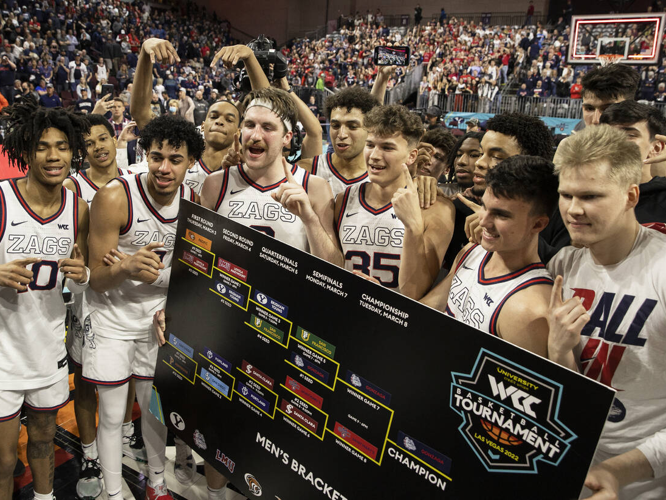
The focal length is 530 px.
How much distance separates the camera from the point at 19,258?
9.24 feet

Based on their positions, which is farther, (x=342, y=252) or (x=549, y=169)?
(x=342, y=252)

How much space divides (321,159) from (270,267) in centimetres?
198

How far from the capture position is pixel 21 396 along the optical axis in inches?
116

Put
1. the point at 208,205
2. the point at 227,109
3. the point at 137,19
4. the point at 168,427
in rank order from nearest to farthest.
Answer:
the point at 168,427, the point at 208,205, the point at 227,109, the point at 137,19

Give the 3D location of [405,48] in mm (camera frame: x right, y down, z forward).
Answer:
(635, -1777, 4674)

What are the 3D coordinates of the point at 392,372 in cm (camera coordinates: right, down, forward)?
(20, 41, 179)

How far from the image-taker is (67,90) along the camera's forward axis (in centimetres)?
1558

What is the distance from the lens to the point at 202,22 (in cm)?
3013

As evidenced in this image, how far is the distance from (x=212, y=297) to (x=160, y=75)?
20228 millimetres

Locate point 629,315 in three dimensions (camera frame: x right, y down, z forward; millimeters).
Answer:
(1036, 228, 1860)

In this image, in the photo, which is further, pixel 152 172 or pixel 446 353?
pixel 152 172

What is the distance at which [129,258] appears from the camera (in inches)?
106

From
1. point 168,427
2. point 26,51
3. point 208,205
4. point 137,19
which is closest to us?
point 168,427

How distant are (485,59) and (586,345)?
2238 centimetres

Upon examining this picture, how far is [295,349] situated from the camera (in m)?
2.08

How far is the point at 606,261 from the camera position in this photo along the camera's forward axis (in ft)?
6.37

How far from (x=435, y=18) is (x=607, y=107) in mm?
28973

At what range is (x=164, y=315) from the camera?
2684 millimetres

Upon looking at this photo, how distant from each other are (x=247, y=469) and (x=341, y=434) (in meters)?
0.57

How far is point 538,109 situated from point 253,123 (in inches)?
634

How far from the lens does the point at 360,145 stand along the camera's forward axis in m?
3.84

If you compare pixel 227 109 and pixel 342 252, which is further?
pixel 227 109
